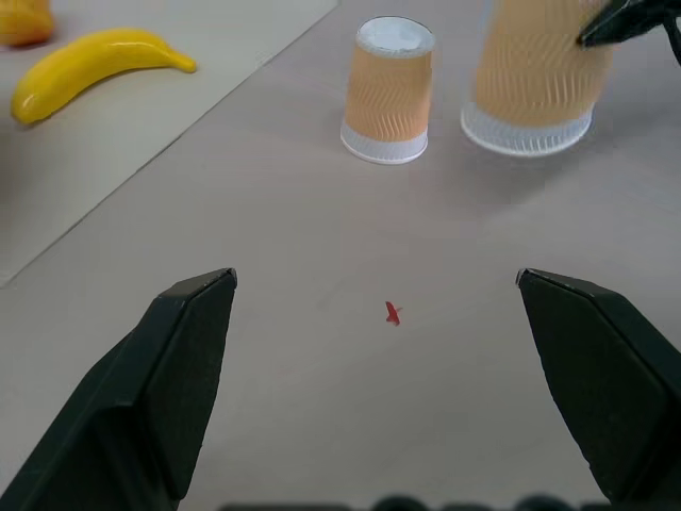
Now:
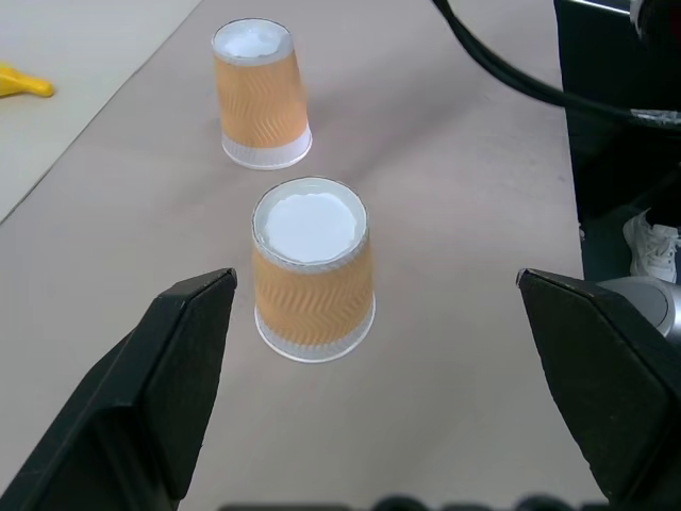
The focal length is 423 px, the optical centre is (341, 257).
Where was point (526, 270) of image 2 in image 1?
on the gripper
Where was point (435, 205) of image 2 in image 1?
[545, 224]
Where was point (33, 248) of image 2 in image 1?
[159, 196]
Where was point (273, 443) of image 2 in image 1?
[354, 416]
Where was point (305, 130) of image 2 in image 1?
[423, 131]
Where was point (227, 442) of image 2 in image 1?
[309, 405]
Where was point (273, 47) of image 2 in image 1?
[414, 44]
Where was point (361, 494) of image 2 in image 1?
[437, 488]
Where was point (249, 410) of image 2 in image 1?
[334, 380]
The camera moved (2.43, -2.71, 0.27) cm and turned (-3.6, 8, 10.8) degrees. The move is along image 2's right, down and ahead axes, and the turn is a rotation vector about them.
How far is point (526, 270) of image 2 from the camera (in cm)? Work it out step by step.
In image 1: it moves with the camera, so can't triangulate
Depth: about 9.6 cm
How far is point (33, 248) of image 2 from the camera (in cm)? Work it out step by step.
In image 1: (159, 196)
Lens distortion: small
Without the rotation = (159, 196) rotated by (3.6, -8, -10.8) degrees = (70, 207)
Disparity in y = 207 - 248 = -41 px
Pixels from centre = 207 - 257 = -50 px
Depth = (focal length * move down - pixels from centre * move ahead) / disparity = (423 * (-2.71) - (-50) * 0.27) / (-41) = (-1146.33 - (-13.5)) / (-41) = -1132.83 / (-41) = 27.6 cm
